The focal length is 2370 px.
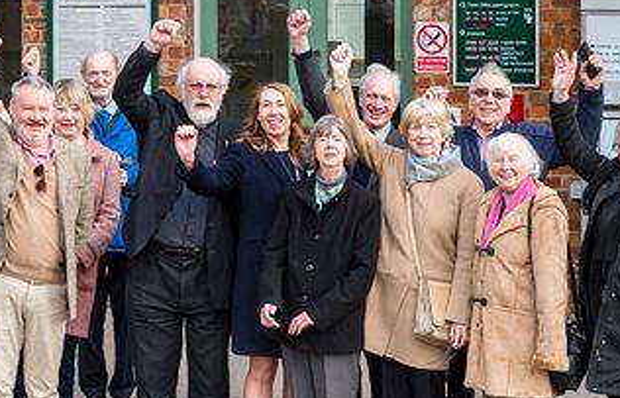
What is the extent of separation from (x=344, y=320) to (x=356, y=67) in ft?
18.1

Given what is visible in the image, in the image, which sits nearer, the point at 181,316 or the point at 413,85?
the point at 181,316

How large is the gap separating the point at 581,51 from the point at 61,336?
282cm

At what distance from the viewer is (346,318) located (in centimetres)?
990

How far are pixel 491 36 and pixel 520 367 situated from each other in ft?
17.3

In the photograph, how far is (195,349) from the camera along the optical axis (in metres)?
10.4

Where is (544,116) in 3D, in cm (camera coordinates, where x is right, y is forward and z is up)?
(144, 1463, 51)

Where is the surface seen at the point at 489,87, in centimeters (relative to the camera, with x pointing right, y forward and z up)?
(79, 1043, 49)

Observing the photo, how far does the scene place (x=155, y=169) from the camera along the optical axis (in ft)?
33.8

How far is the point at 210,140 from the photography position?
10.4 m

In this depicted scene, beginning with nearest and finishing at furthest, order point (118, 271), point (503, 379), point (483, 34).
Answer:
point (503, 379) → point (118, 271) → point (483, 34)

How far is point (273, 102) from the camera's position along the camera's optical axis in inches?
398

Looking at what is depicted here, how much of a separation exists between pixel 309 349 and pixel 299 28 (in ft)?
4.70

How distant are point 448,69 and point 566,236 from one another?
5.19 metres

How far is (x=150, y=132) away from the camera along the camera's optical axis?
10.4 metres

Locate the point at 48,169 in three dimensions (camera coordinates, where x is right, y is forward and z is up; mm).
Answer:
(-1121, 10093, 126)

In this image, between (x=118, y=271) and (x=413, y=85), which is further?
(x=413, y=85)

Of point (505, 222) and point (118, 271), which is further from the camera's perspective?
point (118, 271)

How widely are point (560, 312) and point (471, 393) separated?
0.96 m

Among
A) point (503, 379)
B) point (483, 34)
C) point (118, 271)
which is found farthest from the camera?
point (483, 34)

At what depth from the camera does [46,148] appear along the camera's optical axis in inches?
397

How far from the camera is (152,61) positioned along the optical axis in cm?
1027

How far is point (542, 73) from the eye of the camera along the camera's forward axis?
1469 cm
